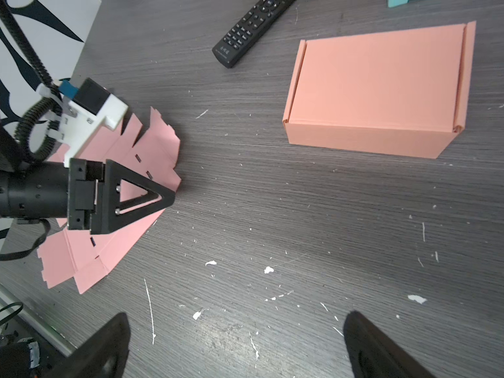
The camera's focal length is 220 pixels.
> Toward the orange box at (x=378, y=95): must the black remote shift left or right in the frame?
right
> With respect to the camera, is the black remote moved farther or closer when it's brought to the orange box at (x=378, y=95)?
closer
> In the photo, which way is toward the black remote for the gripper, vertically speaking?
up
